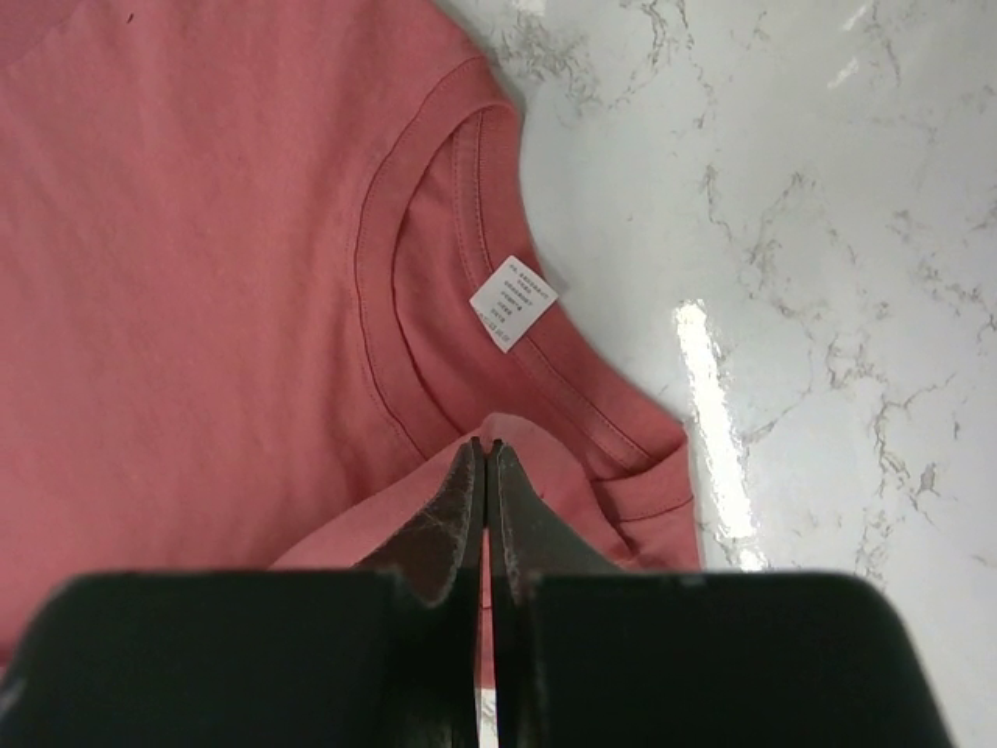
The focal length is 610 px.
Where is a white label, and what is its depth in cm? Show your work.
Pixel: (514, 296)
Endpoints: (486, 328), (535, 274)
Apparent size = √((535 − 486)² + (328 − 274)²) = 73 px
True size ≈ 3.0 cm
Depth = focal length × true size ÷ apparent size = 610 × 3.0 ÷ 73 = 25.1 cm
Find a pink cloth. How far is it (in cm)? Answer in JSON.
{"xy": [260, 206], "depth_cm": 27.1}
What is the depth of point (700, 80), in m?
0.226
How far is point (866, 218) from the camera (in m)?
0.223
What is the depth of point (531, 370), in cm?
25.7
